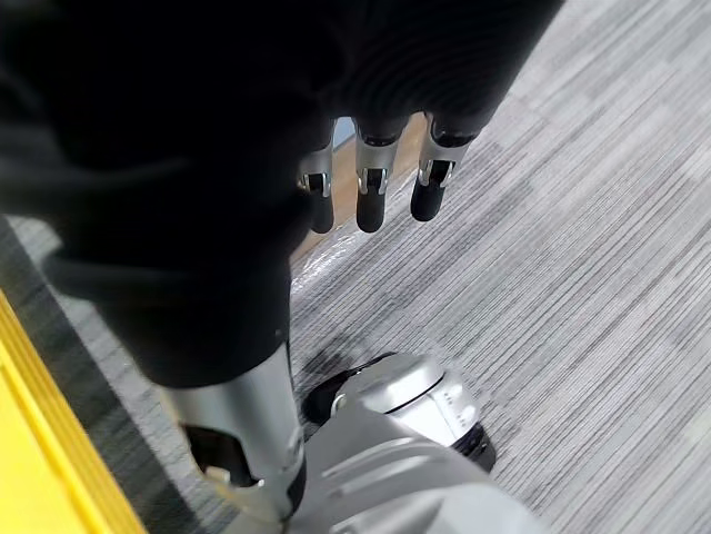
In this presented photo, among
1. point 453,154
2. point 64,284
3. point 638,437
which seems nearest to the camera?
point 64,284

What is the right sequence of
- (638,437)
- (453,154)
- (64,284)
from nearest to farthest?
(64,284) → (453,154) → (638,437)

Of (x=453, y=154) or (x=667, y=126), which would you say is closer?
(x=453, y=154)

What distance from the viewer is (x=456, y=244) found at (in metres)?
0.589

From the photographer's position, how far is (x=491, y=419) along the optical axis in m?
0.524

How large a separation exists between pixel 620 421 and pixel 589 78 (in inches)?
25.04

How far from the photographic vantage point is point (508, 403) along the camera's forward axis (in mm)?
529

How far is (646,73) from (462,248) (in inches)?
21.00

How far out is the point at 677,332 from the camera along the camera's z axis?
1.792 ft

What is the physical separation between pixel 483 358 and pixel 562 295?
174 mm

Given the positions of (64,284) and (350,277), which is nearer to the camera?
(64,284)

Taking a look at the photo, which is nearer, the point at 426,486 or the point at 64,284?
the point at 64,284

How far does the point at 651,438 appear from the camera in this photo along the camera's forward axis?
1.697 ft

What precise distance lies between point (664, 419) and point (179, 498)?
748 millimetres

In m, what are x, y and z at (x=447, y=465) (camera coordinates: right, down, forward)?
(0.061, 0.113, 0.207)

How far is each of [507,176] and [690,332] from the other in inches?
15.42

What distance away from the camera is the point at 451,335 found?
54.8 cm

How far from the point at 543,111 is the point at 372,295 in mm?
490

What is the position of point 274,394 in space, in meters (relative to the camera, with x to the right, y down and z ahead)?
(-0.021, 0.033, 0.098)

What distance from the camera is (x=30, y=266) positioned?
59.3 centimetres

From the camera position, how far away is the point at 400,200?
2.020 feet

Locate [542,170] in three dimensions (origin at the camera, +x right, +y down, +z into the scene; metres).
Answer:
(0.357, -0.200, 0.616)

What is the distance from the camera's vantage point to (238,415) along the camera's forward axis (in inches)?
3.72
